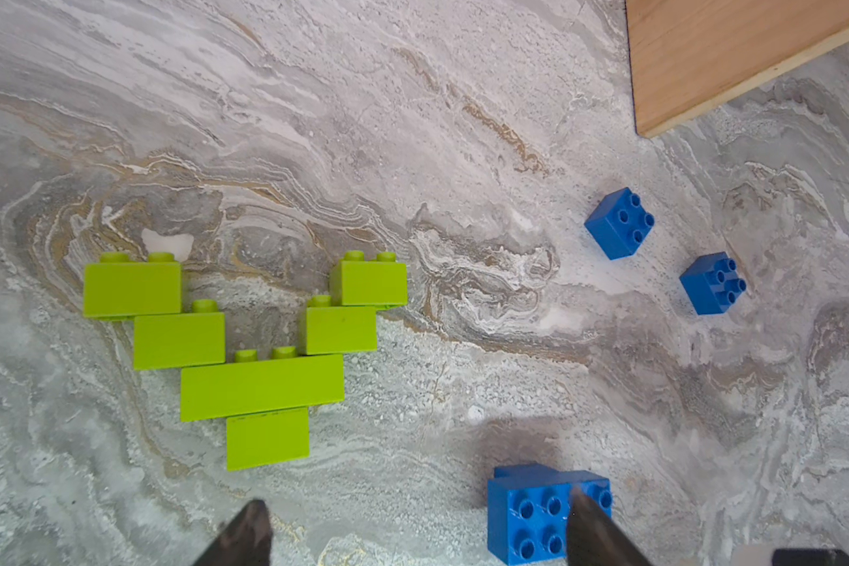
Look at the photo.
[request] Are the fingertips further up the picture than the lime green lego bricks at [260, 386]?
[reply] Nope.
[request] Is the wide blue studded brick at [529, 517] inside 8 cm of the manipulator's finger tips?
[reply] Nope.
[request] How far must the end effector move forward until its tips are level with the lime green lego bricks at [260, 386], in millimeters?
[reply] 78 mm.
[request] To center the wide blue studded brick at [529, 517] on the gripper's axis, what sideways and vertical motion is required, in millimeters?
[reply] 51 mm to the right / 103 mm down.
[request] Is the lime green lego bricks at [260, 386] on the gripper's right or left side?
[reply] Left.
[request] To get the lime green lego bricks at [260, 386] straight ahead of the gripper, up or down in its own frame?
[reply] Down.
